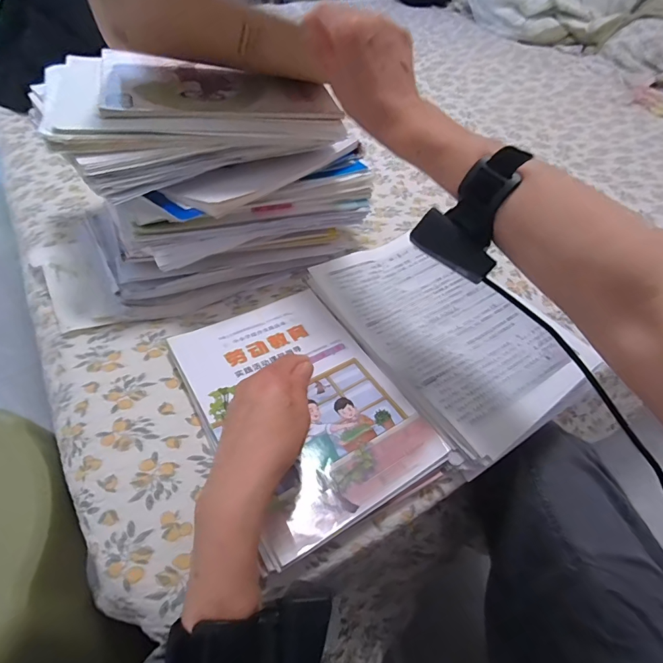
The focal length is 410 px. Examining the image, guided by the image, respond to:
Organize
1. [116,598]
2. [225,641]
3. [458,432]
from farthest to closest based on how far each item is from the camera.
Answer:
[458,432]
[116,598]
[225,641]

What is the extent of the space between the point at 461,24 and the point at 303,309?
1.644 metres

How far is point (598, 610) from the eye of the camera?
1.295 ft

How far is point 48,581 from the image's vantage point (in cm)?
35.0

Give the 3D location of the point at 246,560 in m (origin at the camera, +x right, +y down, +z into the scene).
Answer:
(-0.051, 0.137, 0.244)

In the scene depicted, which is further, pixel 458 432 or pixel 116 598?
pixel 458 432

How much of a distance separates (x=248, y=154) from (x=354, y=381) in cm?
27.8

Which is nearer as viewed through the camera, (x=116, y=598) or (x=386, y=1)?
(x=116, y=598)

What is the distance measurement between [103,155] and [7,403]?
35.21 inches

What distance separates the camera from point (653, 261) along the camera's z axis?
0.795ft

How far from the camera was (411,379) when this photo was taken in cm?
43.4

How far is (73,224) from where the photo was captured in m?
0.598

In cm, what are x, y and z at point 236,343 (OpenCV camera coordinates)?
(-10.7, 1.3, 45.7)

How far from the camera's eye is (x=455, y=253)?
1.086 ft

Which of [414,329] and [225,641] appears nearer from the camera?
[225,641]

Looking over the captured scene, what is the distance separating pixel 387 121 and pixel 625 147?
35.07 inches

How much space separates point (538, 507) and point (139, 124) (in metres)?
0.583

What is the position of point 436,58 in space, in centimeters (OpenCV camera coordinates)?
(33.6, -87.2, 130.1)

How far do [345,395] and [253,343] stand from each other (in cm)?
12.1

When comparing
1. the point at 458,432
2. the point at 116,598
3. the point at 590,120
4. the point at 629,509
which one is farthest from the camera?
the point at 590,120

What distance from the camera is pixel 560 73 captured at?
124.2 cm

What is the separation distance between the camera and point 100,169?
38.4 cm

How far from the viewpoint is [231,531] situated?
9.63 inches
